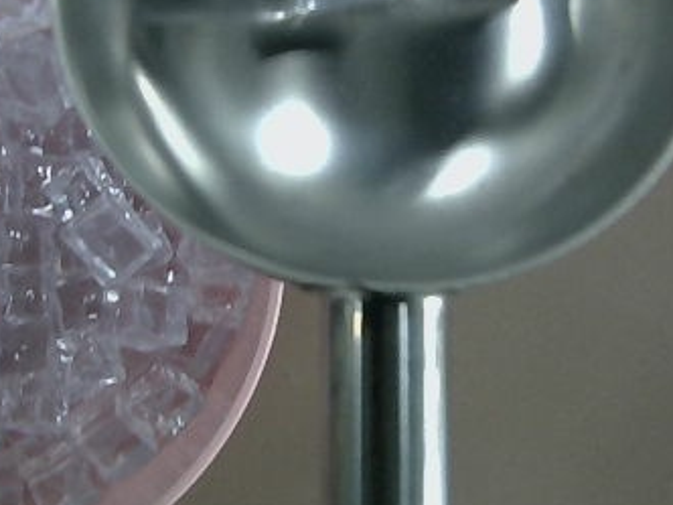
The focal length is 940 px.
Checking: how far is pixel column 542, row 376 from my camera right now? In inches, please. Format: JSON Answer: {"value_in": 14.7}
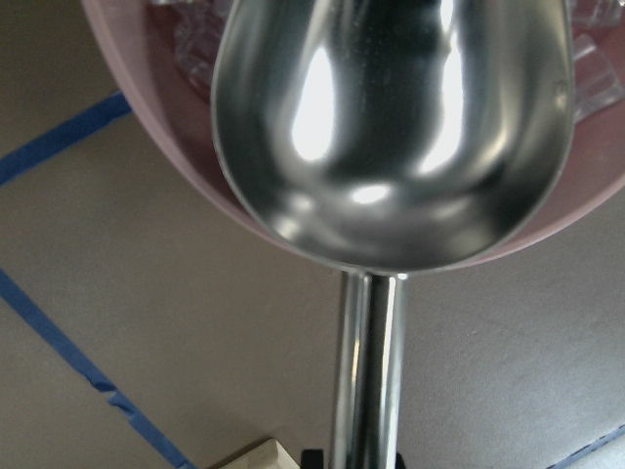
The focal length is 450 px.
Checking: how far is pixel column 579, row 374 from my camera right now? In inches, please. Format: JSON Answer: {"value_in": 13.1}
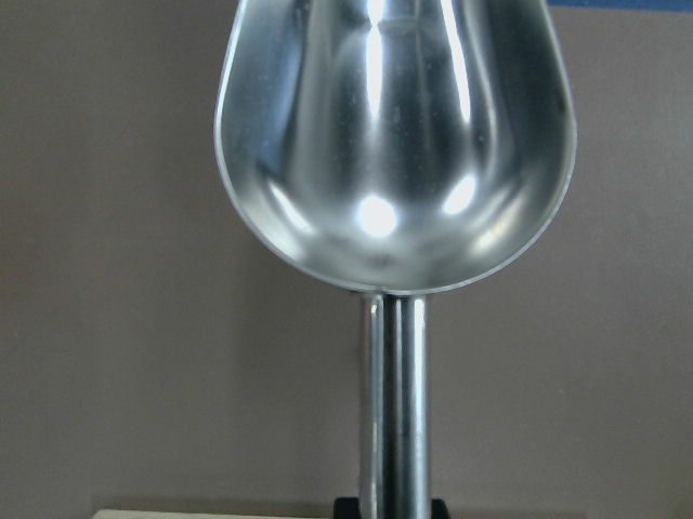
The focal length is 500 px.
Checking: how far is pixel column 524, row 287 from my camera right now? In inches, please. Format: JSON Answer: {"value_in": 12.1}
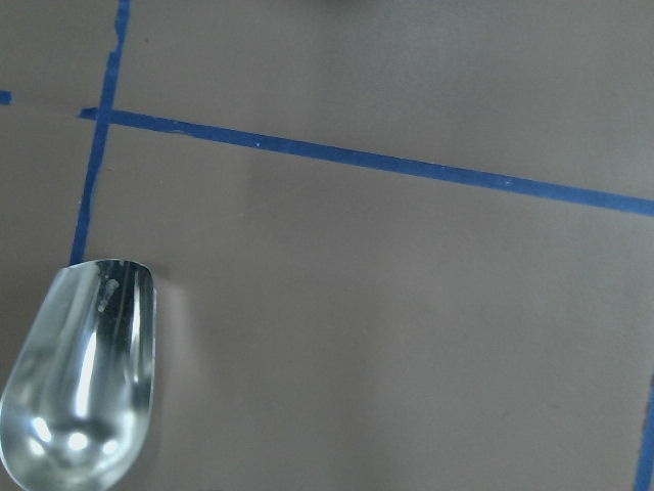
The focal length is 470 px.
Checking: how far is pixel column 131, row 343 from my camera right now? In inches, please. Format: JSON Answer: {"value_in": 12.8}
